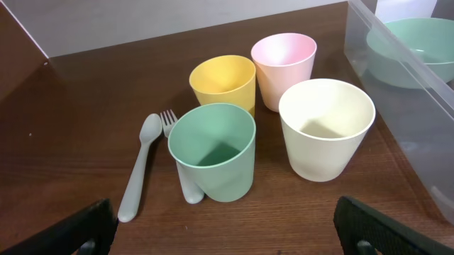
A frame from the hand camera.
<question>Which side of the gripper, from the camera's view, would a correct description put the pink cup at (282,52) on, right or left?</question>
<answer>Right</answer>
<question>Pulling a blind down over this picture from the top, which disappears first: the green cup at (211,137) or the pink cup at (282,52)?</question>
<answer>The pink cup</answer>
